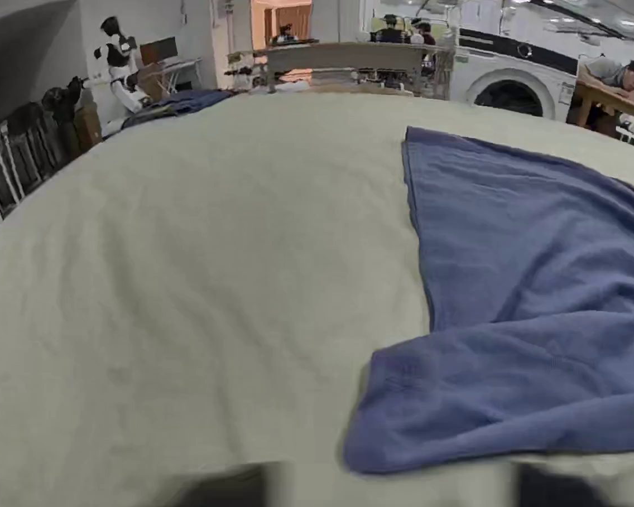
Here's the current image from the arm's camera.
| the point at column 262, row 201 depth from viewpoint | 31 centimeters |
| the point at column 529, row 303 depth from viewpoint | 17 centimeters |
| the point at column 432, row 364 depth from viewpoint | 15 centimeters |
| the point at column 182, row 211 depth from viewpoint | 31 centimeters |
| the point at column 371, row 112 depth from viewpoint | 64 centimeters |
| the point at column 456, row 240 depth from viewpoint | 23 centimeters |
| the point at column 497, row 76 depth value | 113 centimeters |
